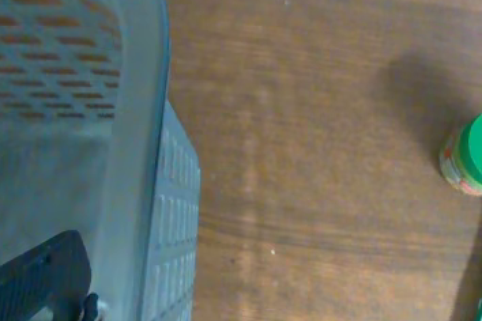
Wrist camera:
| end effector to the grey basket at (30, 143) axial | 28 cm |
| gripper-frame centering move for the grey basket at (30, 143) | Left by 26 cm; down by 15 cm |
